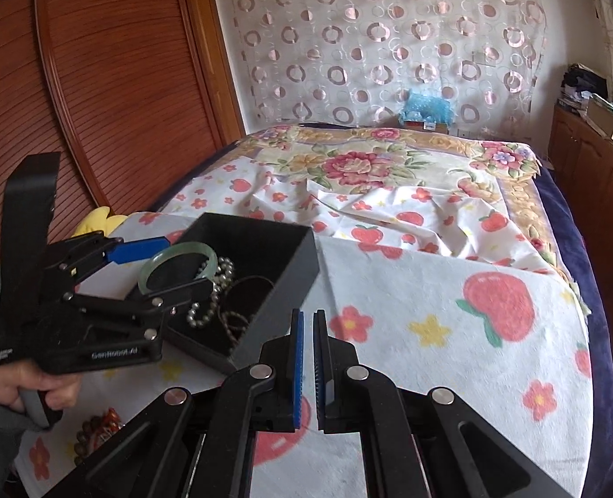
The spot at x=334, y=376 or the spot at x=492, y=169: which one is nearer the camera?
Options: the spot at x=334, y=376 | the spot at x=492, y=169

the spot at x=334, y=376

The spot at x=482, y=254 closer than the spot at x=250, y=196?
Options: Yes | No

Yes

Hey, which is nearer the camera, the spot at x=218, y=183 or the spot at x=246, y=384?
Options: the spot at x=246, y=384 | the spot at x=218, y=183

the spot at x=246, y=384

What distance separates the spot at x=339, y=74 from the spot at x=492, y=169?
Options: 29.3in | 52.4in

52.4in

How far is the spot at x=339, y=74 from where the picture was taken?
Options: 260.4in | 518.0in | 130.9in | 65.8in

65.8in

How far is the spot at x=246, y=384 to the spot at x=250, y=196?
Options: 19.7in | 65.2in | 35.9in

35.9in

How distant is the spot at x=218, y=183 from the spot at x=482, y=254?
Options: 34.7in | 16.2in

34.7in

